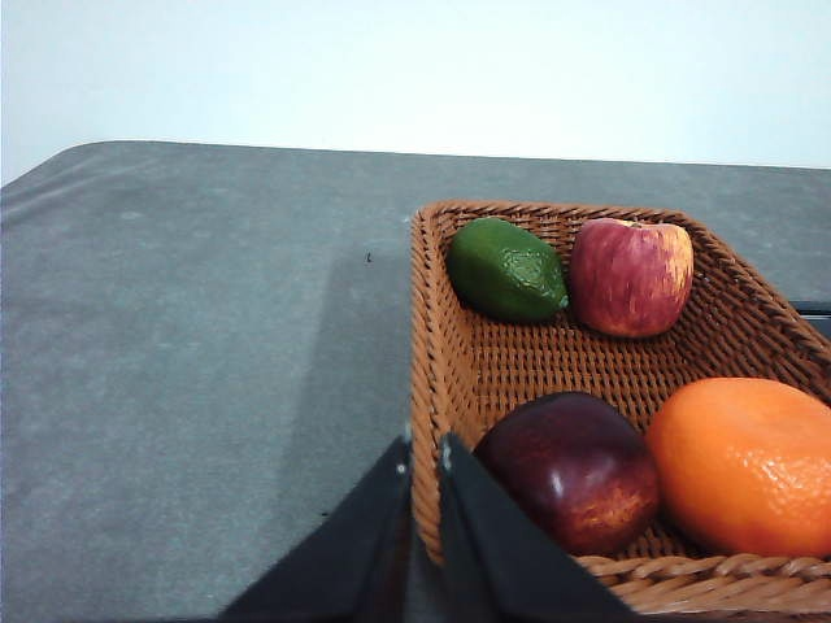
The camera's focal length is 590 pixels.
[INFO] width of the green fruit (cm): 5.7
[INFO] the basket camera range (cm): 33.7
[INFO] sensor-to-green fruit distance (cm): 35.2
[INFO] object length the green fruit (cm): 8.0
